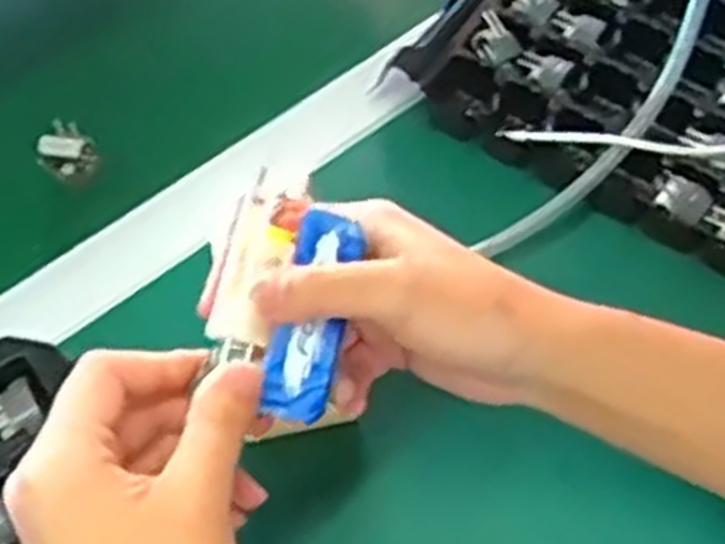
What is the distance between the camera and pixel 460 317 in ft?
1.298

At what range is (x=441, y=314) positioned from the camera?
15.55 inches

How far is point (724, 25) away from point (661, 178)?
4.84 inches

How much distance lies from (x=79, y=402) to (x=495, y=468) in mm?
184

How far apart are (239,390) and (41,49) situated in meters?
0.768

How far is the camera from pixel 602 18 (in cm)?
58.2

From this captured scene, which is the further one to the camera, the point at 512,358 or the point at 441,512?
the point at 441,512

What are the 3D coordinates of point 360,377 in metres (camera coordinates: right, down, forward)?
(0.000, 0.045, 0.455)

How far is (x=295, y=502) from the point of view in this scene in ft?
1.502

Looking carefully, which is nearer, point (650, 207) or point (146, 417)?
point (146, 417)

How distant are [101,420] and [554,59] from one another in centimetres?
31.8

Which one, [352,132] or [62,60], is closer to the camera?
[352,132]

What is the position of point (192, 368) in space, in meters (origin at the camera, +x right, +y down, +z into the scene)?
(-0.061, 0.036, 0.401)

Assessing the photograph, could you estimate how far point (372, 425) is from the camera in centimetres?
46.5

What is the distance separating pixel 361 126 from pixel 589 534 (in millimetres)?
245

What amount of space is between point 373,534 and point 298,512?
3.4 centimetres

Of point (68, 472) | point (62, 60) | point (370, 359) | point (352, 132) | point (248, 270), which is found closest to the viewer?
point (68, 472)

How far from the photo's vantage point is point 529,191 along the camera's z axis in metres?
0.558

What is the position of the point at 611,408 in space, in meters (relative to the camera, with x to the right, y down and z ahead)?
(0.099, 0.054, 0.414)

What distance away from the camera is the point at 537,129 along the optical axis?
548mm

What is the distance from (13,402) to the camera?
48.4cm

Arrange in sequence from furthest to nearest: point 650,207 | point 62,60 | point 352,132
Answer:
point 62,60, point 352,132, point 650,207

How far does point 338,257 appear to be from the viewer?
0.404m
